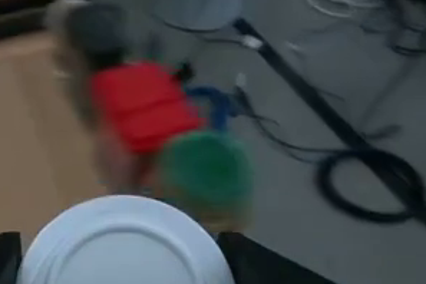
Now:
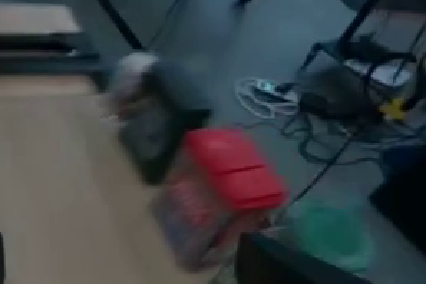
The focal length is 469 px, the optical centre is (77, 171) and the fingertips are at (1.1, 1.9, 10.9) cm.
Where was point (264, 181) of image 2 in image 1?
[165, 117]
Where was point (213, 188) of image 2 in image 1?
[117, 132]
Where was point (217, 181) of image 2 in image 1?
[119, 124]
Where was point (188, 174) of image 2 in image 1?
[111, 118]
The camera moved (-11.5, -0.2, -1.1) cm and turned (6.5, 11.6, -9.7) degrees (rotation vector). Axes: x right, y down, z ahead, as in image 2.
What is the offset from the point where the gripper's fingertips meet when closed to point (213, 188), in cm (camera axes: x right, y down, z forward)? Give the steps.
Match in image 1: (117, 132)
Lens distortion: small
Corrected for the turn = (117, 132) rotated by (-6.5, -11.6, 9.7) degrees = (24, 184)
Parallax in x = 24 - 213 = -189 px
Pixels from centre = 24 - 77 = -53 px
Depth = (focal length × move right - pixels from centre × move ahead) / parallax = (469 × (-11.5) - (-53) × (-1.1)) / (-189) = (-5393.5 - 58.3) / (-189) = -5451.8 / (-189) = 28.8 cm
Right of the camera = (x - centre x) × depth / focal length = (213 - 77) × 28.8 / 469 = 8.4 cm
Down from the camera = (y - centre y) × depth / focal length = (188 - 171) × 28.8 / 469 = 1.0 cm
From the fingertips = (right, down, depth) - fingertips = (8.4, 1.0, 28.8) - (1.1, 1.9, 10.9) = (7.3, -0.9, 17.9) cm
Is that point where the fingertips would close? no
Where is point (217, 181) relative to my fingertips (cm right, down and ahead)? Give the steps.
Match in image 1: (119, 124)
Lens distortion: small
Corrected for the turn = (119, 124) rotated by (-6.5, -11.6, 9.7) degrees = (27, 177)
Parallax in x = 27 - 217 = -190 px
Pixels from centre = 27 - 77 = -50 px
Depth = (focal length × move right - pixels from centre × move ahead) / parallax = (469 × (-11.5) - (-50) × (-1.1)) / (-190) = (-5393.5 - 55) / (-190) = -5448.5 / (-190) = 28.7 cm
Right of the camera = (x - centre x) × depth / focal length = (217 - 77) × 28.7 / 469 = 8.6 cm
Down from the camera = (y - centre y) × depth / focal length = (181 - 171) × 28.7 / 469 = 0.6 cm
From the fingertips = (right, down, depth) - fingertips = (8.6, 0.6, 28.7) - (1.1, 1.9, 10.9) = (7.5, -1.3, 17.8) cm
Is that point where the fingertips would close? no
